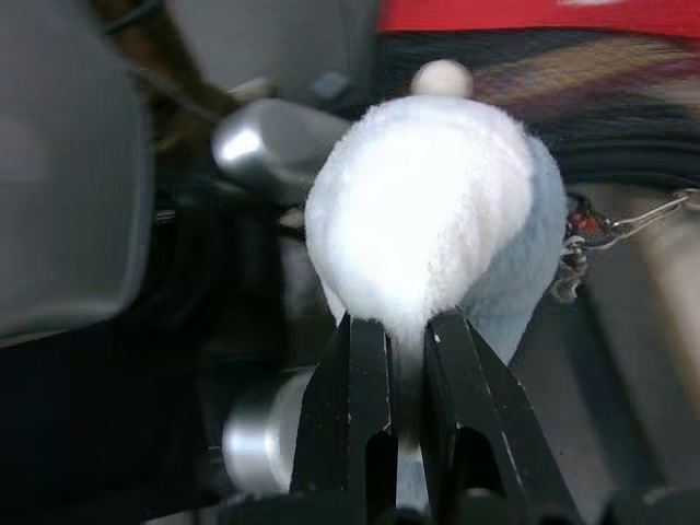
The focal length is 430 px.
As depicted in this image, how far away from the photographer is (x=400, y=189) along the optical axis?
0.078 m

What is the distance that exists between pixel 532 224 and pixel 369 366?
0.170 ft

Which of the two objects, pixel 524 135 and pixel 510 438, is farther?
pixel 524 135

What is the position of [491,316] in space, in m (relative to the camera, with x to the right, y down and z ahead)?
(0.033, 0.012, 0.097)

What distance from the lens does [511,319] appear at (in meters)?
0.102

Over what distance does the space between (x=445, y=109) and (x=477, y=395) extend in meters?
0.059

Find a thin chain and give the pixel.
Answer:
(619,224)

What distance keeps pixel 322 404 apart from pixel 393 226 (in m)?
0.032

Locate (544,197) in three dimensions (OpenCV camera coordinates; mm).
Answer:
(45, -15, 96)

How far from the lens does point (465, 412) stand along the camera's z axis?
63 mm

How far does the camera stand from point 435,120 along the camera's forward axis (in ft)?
0.283

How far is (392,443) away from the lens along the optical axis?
0.063 m

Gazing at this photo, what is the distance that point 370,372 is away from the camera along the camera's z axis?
6.8 centimetres

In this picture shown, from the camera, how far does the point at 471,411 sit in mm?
63

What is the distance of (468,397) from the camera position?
6.5cm

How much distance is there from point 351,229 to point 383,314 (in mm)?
16

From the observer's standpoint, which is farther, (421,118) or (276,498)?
(421,118)

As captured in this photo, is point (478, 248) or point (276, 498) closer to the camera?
point (276, 498)
